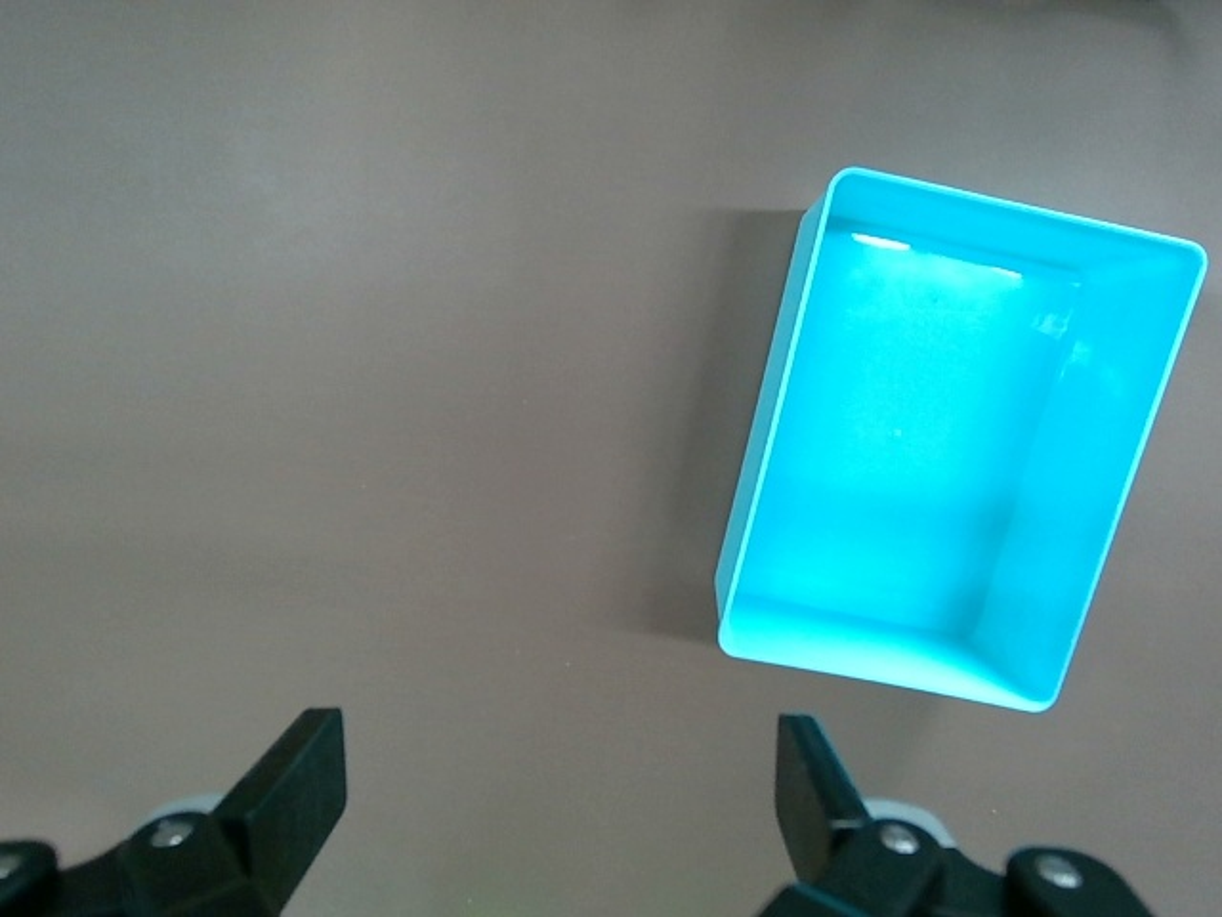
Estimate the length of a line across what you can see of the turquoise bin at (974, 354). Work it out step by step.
Real size ≈ 32.2 cm
Opposite edges: (896, 685), (1013, 202)
Size in the image = √((1013 − 896)² + (685 − 202)²) = 497 px
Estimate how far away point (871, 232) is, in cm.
54.3
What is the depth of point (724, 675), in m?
0.61
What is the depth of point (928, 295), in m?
0.55
